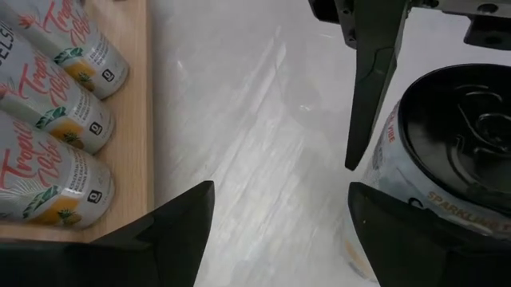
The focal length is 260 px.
Straight-line distance, gripper fingertips to the can at pixel (52, 22)? A rough figure will do.
Answer:
Distance is 188 mm.
